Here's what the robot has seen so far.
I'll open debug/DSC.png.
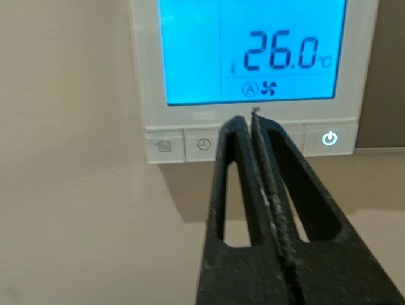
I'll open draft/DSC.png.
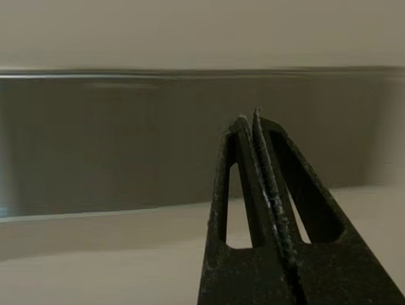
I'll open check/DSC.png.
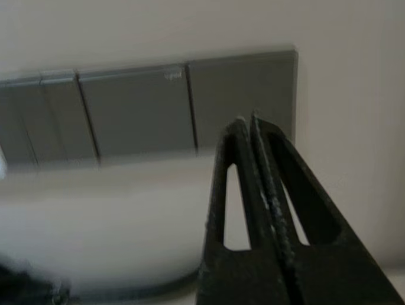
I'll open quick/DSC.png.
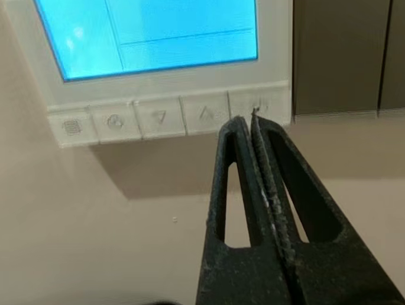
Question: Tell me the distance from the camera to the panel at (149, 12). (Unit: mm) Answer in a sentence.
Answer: The range from the camera to the panel at (149, 12) is 114 mm.

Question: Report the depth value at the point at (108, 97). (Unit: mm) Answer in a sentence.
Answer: The point at (108, 97) appears at a camera distance of 130 mm.

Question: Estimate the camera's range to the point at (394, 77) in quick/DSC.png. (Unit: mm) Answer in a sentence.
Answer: Along the camera's viewing axis, the point at (394, 77) in quick/DSC.png is 125 mm out.

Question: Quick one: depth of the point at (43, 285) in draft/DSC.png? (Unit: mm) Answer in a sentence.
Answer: The point at (43, 285) in draft/DSC.png lies at roughly 274 mm from the camera.

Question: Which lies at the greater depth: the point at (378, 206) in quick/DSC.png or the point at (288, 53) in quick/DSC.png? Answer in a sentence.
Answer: Between the point at (378, 206) in quick/DSC.png and the point at (288, 53) in quick/DSC.png, the greater distance from the camera belongs to the point at (378, 206) in quick/DSC.png.

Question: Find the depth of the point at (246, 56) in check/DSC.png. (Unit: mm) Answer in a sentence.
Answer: The range from the camera to the point at (246, 56) in check/DSC.png is 290 mm.

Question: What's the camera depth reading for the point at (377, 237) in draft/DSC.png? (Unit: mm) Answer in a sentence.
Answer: The camera is separated from the point at (377, 237) in draft/DSC.png by 321 mm.

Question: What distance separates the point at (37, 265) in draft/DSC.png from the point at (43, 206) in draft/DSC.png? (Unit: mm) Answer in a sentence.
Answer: Going straight from the point at (37, 265) in draft/DSC.png to the point at (43, 206) in draft/DSC.png covers 65 mm.

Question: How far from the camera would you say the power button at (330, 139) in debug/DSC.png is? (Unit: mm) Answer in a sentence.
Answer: The power button at (330, 139) in debug/DSC.png has a depth from the camera of 154 mm.

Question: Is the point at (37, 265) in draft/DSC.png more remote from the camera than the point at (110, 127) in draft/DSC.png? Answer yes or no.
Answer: Yes

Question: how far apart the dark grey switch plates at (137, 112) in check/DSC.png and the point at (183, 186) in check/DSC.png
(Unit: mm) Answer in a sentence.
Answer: The distance of the dark grey switch plates at (137, 112) in check/DSC.png from the point at (183, 186) in check/DSC.png is about 97 mm.

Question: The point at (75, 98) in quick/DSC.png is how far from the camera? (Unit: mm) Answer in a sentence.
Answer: The distance between the lens and the point at (75, 98) in quick/DSC.png is 130 mm.

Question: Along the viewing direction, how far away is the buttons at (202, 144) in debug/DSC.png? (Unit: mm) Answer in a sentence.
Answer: The distance between the lens and the buttons at (202, 144) in debug/DSC.png is 153 mm.

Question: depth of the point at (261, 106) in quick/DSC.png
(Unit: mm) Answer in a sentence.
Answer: Measured from the camera, the point at (261, 106) in quick/DSC.png is 130 mm away.

